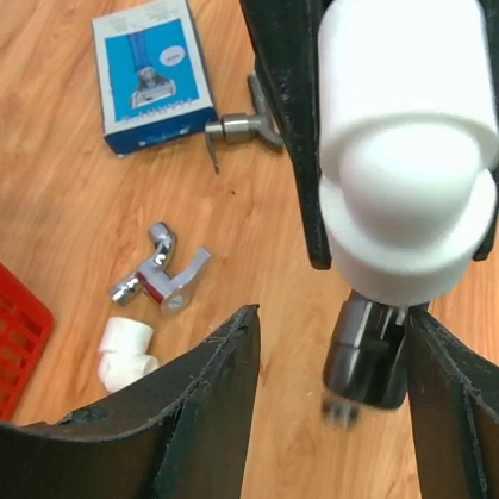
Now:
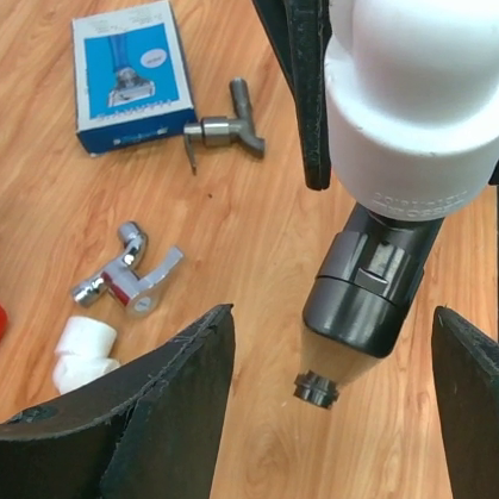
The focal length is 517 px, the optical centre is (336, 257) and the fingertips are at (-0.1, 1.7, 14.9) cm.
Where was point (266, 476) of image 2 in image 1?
[295, 461]
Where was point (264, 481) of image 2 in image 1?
[294, 465]
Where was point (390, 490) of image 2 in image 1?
[410, 471]
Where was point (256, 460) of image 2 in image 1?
[286, 446]
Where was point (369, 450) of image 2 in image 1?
[391, 435]
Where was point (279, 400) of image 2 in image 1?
[305, 390]
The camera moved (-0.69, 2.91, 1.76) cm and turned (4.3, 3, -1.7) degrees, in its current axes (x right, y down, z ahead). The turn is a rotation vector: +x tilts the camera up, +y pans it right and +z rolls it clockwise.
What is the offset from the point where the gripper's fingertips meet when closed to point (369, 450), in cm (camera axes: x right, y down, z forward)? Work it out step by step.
Same point in image 1: (391, 435)
Lens distortion: small
Without the rotation = (391, 435) rotated by (-4.3, -3, 1.7) degrees = (359, 480)
Shift in y = 480 − 450 = 30 px
Pixels from centre = 480 − 257 = 223 px
Depth = (focal length × move down − pixels from centre × move ahead) ÷ shift = (517 × 2.91 − 223 × 1.76) ÷ 30 = (1504.47 − 392.48) ÷ 30 = 1111.99 ÷ 30 = 37.1 cm
Right of the camera = (x − centre x) × depth ÷ focal length = (369 − 336) × 37.1 ÷ 517 = 2.4 cm
Down from the camera = (y − centre y) × depth ÷ focal length = (450 − 257) × 37.1 ÷ 517 = 13.8 cm
From the fingertips = (right, down, depth) − fingertips = (2.4, 13.8, 37.1) − (-0.1, 1.7, 14.9) = (2.5, 12.1, 22.2) cm
Would the fingertips close on that exact spot? no
